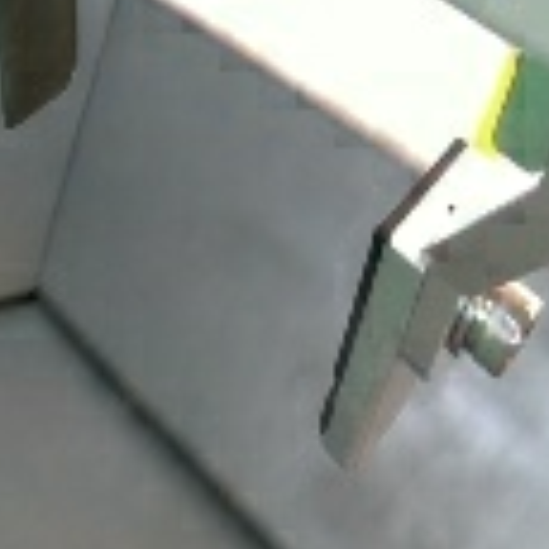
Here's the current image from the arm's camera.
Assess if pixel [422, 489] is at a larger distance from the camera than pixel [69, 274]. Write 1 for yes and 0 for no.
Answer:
0
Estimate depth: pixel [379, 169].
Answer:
19.9 inches.
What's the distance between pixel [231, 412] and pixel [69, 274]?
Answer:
5.7 inches.
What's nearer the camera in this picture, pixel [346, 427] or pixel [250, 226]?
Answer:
Pixel [346, 427].
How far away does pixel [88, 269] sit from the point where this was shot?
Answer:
19.9 inches.
